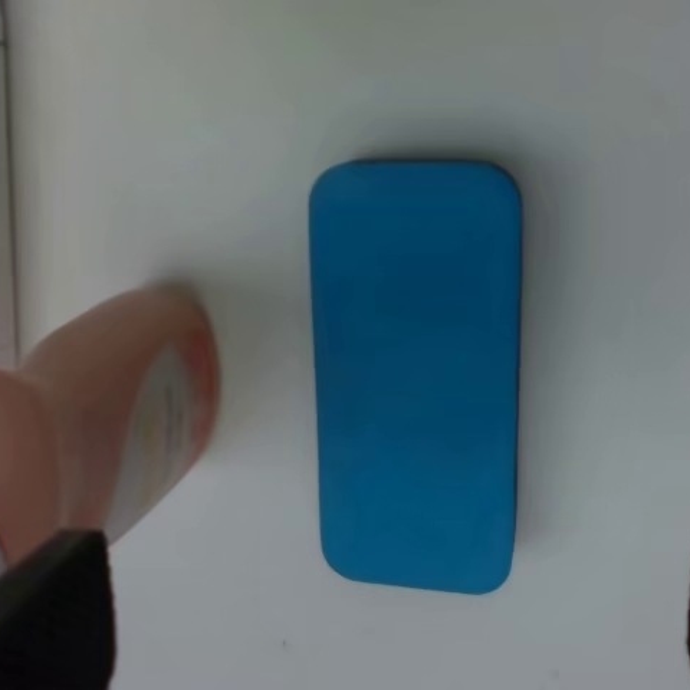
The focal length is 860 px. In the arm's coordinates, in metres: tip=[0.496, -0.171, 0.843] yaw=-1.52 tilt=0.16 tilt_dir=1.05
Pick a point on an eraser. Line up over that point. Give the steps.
Eraser: pixel (416, 370)
Where the gripper would land: (445, 360)
Gap right in the picture ≈ -0.007 m
Gap up in the picture ≈ -0.004 m
Picture right, in the arm's axes = (cos(yaw), sin(yaw)) = (cos(-1.52), sin(-1.52)) = (0.051, -0.999)
Picture up, in the arm's axes = (-sin(yaw), cos(yaw)) = (0.999, 0.051)
Move = gap right × picture right + gap up × picture up = -0.007 × (0.051, -0.999) + (-0.004) × (0.999, 0.051) = (-0.004, 0.007) m
Target = tip + move = (0.496, -0.171) + (-0.004, 0.007) = (0.492, -0.164) m
Distance to move = √((-0.004)² + 0.007²) = 0.008 m
Lined up before moving (within 0.02 m)? 0.008 < 0.02, so yes
